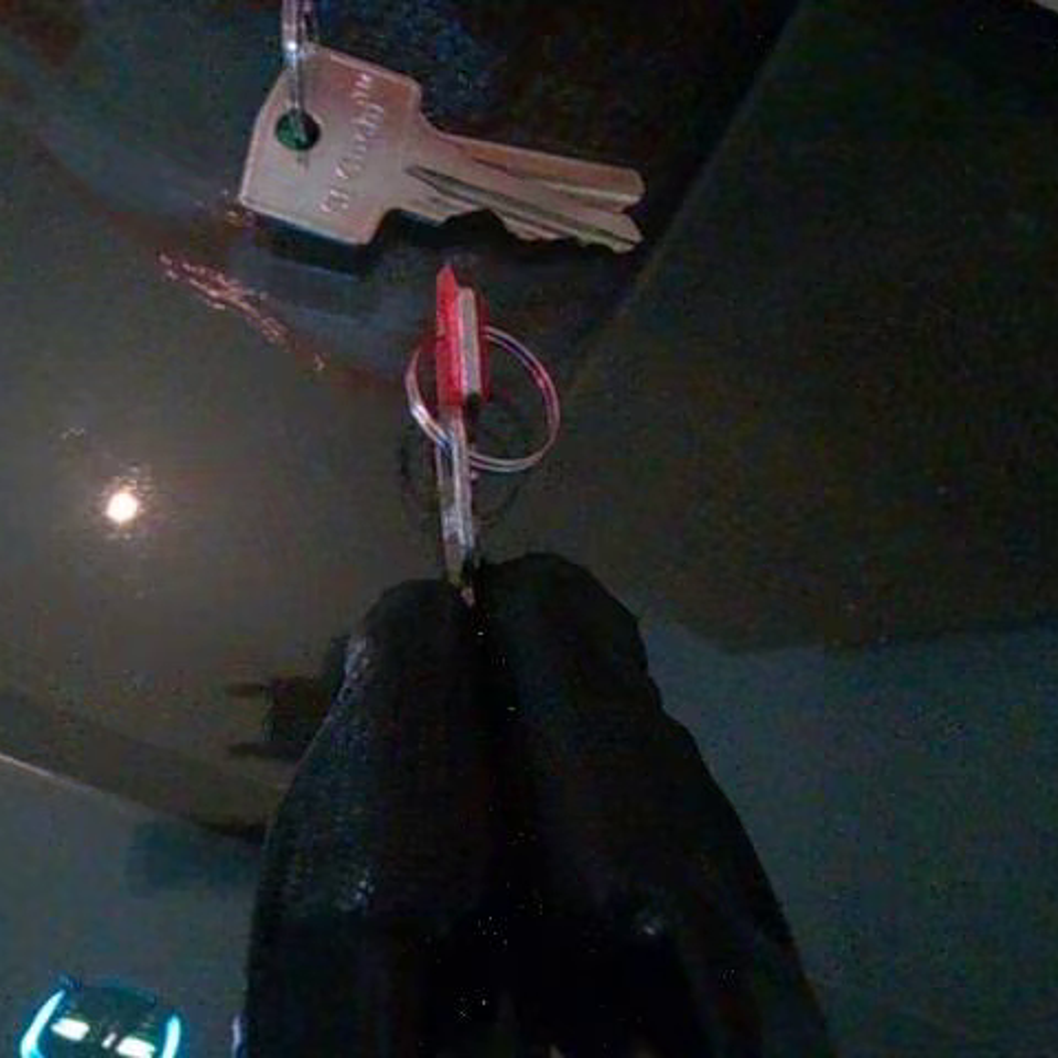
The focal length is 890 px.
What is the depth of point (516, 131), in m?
0.13
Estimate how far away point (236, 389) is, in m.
0.13
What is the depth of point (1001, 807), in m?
0.13
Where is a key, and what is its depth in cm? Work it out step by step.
Position in the image: (373, 159)
Opposite edges: (259, 119), (629, 250)
Size in pixels = sqrt((629 - 259)^2 + (250 - 119)^2) = 393 px
True size ≈ 5.7 cm
Distance = focal length * true size / size in pixels = 890 * 5.7 / 393 = 12.9 cm
